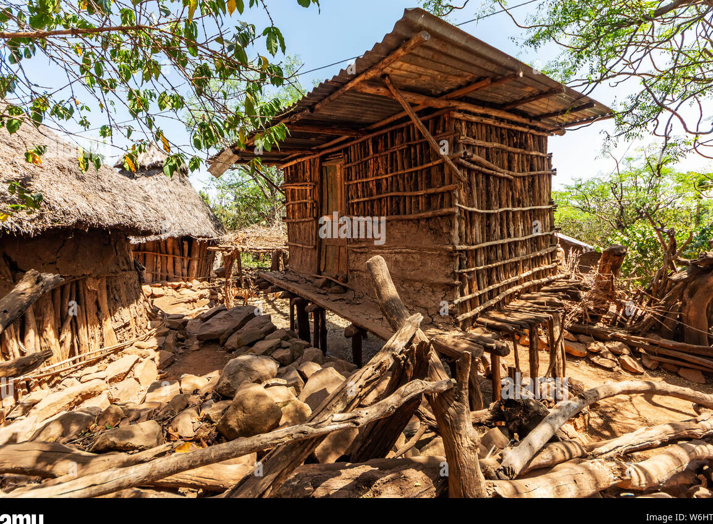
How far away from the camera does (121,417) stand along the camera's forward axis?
3661 millimetres

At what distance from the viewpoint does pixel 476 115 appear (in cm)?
545

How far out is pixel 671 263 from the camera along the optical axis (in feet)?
24.1

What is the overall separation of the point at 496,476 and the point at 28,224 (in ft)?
21.5

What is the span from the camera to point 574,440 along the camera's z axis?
9.41ft

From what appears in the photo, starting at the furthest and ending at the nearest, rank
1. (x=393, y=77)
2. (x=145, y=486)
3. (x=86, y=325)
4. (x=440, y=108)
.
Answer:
1. (x=86, y=325)
2. (x=440, y=108)
3. (x=393, y=77)
4. (x=145, y=486)

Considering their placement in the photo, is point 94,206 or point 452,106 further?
point 94,206

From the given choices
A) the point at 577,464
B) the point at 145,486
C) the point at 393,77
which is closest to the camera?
the point at 145,486

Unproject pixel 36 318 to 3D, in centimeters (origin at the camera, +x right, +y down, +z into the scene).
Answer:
(-518, 90, 530)

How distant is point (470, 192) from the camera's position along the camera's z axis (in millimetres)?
5212

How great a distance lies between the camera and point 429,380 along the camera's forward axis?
2.30 m

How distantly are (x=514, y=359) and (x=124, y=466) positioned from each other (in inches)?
292

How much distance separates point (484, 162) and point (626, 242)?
580 centimetres

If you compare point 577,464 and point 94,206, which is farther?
point 94,206

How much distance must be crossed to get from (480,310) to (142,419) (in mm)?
4715

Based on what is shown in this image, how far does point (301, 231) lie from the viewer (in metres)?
9.05

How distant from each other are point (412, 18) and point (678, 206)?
12.7m

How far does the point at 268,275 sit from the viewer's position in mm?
9450

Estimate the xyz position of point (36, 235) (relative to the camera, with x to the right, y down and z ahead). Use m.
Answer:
(-4.92, -0.41, 5.00)

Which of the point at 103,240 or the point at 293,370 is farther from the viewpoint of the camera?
the point at 103,240

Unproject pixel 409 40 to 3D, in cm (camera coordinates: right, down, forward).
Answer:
(53, -224, 331)

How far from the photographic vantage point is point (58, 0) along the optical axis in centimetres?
242

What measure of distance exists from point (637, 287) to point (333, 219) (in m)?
7.46
